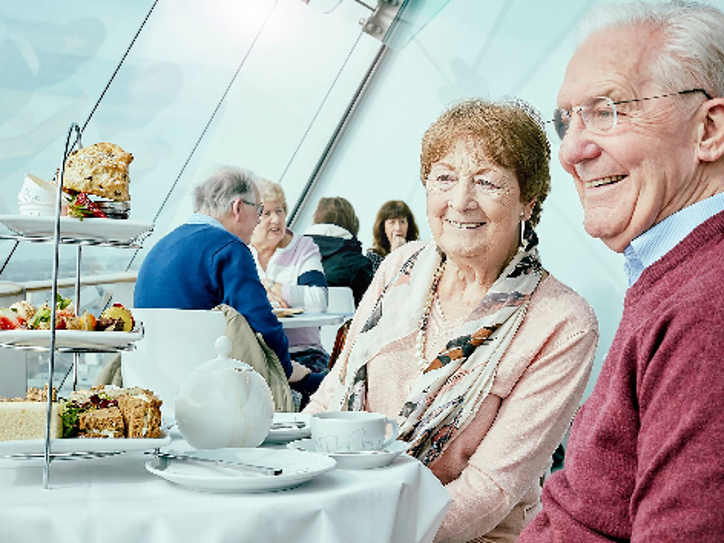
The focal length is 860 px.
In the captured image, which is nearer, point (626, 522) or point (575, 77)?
point (626, 522)

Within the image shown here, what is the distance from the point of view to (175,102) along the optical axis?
857 centimetres

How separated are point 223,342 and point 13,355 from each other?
219 cm

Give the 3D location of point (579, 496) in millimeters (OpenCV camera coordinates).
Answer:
(271, 281, 1071)

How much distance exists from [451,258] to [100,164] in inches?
34.8

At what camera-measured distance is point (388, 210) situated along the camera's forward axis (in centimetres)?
672

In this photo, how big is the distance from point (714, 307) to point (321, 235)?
4.93 meters

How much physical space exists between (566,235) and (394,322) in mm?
4680

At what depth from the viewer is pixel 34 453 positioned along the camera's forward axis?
1248 mm

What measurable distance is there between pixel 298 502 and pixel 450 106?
1.16 meters

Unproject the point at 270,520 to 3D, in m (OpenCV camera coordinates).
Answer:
(-0.12, 0.33, 1.15)

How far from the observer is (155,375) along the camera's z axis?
2598 millimetres

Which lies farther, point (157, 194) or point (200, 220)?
point (157, 194)

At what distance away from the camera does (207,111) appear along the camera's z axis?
9.08 meters

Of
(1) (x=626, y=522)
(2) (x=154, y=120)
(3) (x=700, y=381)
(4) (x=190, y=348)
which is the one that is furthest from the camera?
(2) (x=154, y=120)

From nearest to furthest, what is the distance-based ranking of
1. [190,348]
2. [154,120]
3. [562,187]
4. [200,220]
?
1. [190,348]
2. [200,220]
3. [562,187]
4. [154,120]

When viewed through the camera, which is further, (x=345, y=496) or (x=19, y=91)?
(x=19, y=91)

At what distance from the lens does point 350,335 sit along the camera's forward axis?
7.13 ft

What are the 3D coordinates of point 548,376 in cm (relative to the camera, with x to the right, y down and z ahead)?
(39, 22, 178)

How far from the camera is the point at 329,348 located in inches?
232

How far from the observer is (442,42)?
8.76 metres

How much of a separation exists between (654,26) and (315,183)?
9.82 metres

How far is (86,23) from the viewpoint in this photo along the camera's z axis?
698 centimetres
